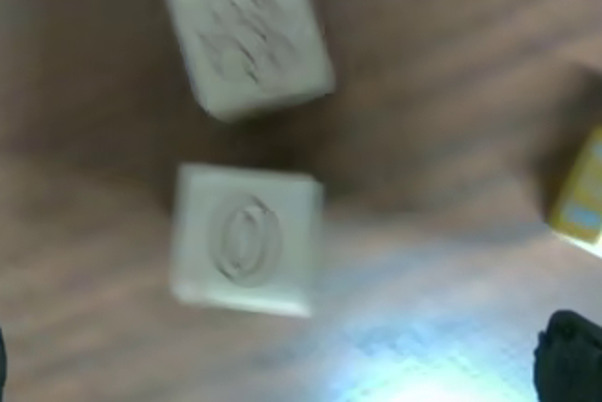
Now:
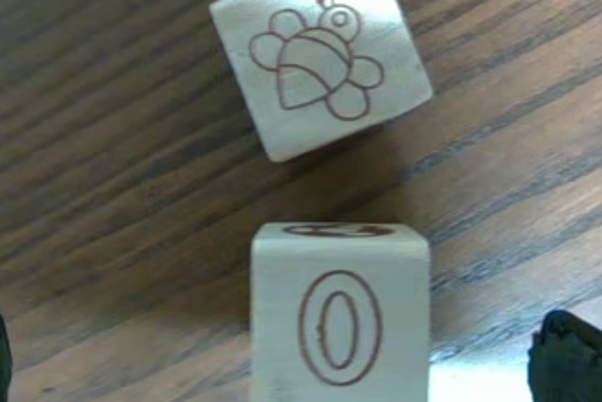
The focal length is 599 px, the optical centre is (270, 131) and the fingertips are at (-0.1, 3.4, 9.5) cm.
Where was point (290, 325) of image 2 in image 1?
[205, 233]
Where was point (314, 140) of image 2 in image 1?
[242, 102]
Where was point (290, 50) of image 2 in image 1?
[228, 26]
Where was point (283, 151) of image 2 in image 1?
[219, 110]
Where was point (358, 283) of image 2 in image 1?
[260, 208]
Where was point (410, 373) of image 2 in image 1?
[298, 281]
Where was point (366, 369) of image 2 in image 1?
[260, 271]
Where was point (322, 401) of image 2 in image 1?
[223, 289]
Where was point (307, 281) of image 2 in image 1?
[222, 203]
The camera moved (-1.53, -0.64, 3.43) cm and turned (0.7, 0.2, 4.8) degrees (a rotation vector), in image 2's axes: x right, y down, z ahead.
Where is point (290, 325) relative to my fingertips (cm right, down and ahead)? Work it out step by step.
In image 1: (205, 233)
Lens distortion: small
Corrected for the turn = (205, 233) rotated by (-0.7, -0.2, -4.8) degrees = (212, 246)
Parallax in y = 246 - 325 = -79 px
Pixels from centre = 246 - 131 = 115 px
Depth = (focal length * move down - pixels from centre * move ahead) / parallax = (599 * (-0.64) - 115 * 3.43) / (-79) = (-383.36 - 394.45) / (-79) = -777.81 / (-79) = 9.8 cm
Right of the camera = (x - centre x) * depth / focal length = (290 - 270) * 9.8 / 599 = 0.3 cm
Down from the camera = (y - centre y) * depth / focal length = (325 - 131) * 9.8 / 599 = 3.2 cm
From the fingertips = (right, down, depth) - fingertips = (0.3, 3.2, 9.8) - (-0.1, 3.4, 9.5) = (0.4, -0.2, 0.3) cm
If I closed now, would that point be between the fingertips? yes
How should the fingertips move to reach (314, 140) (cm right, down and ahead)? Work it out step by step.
In image 1: (242, 102)
Lens distortion: small
Corrected for the turn = (242, 102) rotated by (-0.7, -0.2, -4.8) degrees = (238, 112)
Parallax in x = 238 - 314 = -76 px
Pixels from centre = 238 - 270 = -32 px
Depth = (focal length * move right - pixels from centre * move ahead) / parallax = (599 * (-1.53) - (-32) * 3.43) / (-76) = (-916.47 - (-109.76)) / (-76) = -806.71 / (-76) = 10.6 cm
Right of the camera = (x - centre x) * depth / focal length = (314 - 270) * 10.6 / 599 = 0.8 cm
Down from the camera = (y - centre y) * depth / focal length = (140 - 131) * 10.6 / 599 = 0.2 cm
From the fingertips = (right, down, depth) - fingertips = (0.8, 0.2, 10.6) - (-0.1, 3.4, 9.5) = (0.9, -3.2, 1.1) cm
If I closed now, would that point be between the fingertips? no
